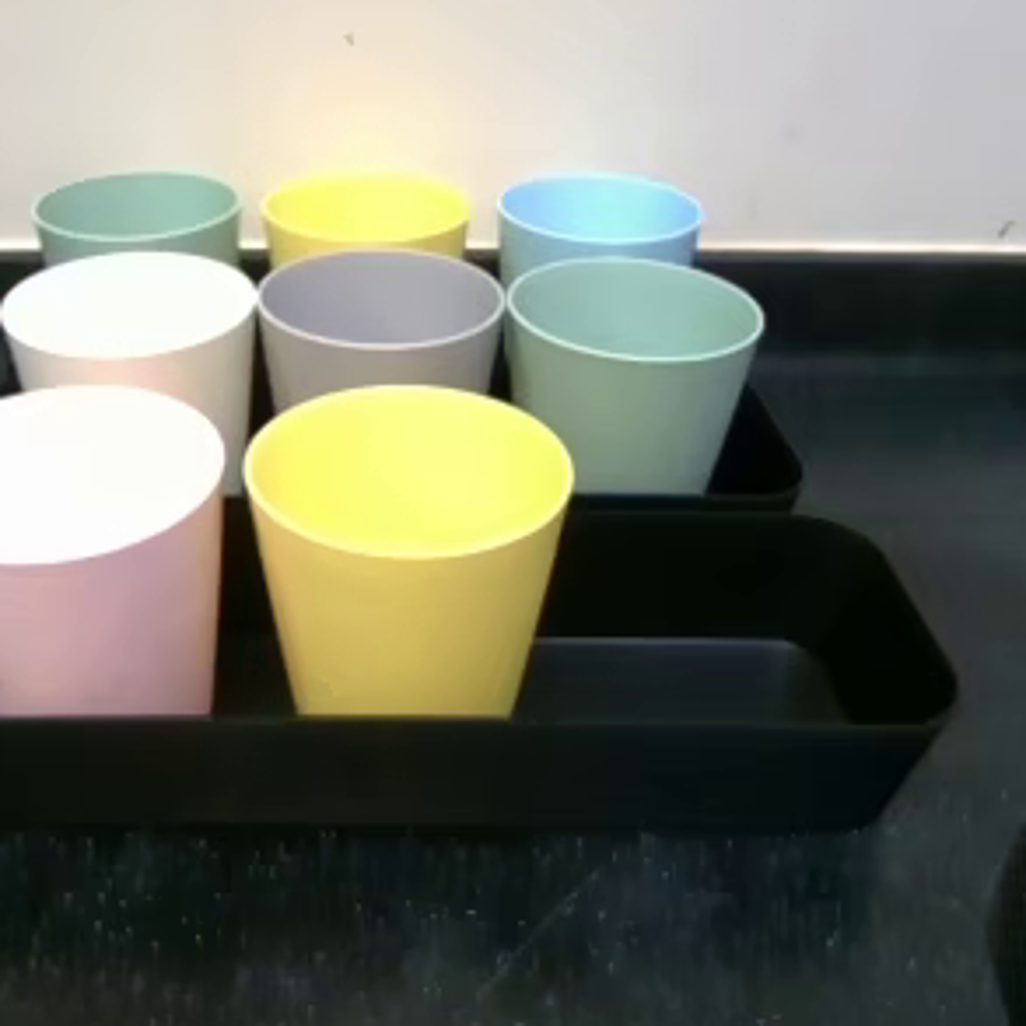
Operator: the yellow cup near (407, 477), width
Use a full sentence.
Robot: The estimated width of the yellow cup near (407, 477) is 0.063m.
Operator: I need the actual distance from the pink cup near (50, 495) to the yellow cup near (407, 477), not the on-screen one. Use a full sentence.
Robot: The yellow cup near (407, 477) lies at a distance from the pink cup near (50, 495) of about 0.089m.
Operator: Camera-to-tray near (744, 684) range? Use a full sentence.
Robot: The z-distance from the camera to the tray near (744, 684) is 0.321m.
